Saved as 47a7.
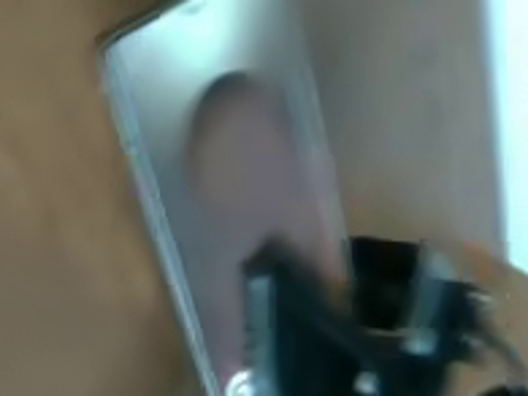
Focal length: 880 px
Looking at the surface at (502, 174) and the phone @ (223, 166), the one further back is the surface at (502, 174).
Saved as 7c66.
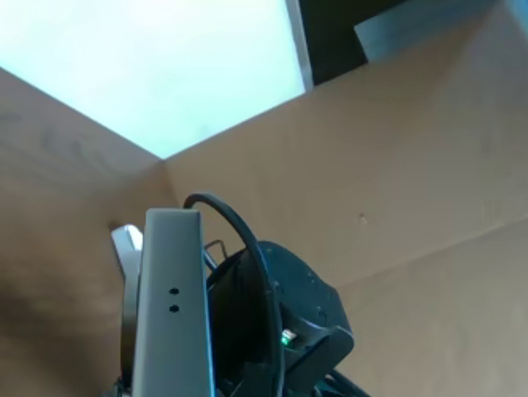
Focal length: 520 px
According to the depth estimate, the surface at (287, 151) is 45.0 in from the camera.
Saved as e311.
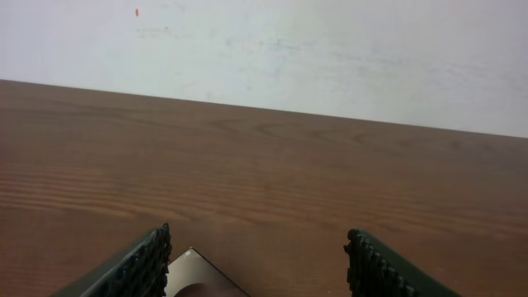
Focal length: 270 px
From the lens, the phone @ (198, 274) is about 9.7 in away.
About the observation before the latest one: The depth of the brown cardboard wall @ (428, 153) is 43.0 in.
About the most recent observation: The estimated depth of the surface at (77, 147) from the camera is 15.5 in.
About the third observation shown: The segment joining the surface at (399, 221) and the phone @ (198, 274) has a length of 10.7 in.
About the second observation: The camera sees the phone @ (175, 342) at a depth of 3.3 in.
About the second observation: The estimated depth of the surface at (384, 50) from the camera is 45.1 in.
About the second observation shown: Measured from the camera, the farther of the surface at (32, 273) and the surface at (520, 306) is the surface at (520, 306).
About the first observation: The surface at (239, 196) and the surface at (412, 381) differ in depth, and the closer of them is the surface at (239, 196).
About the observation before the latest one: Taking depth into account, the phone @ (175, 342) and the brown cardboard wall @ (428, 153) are 42.0 in apart.
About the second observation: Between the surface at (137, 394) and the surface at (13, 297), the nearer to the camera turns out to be the surface at (137, 394).
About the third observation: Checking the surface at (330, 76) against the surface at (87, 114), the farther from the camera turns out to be the surface at (330, 76).
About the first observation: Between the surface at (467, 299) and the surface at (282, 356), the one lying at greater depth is the surface at (467, 299).
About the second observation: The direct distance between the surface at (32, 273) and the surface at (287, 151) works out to 28.6 in.
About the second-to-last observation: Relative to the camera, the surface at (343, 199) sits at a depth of 43.6 in.
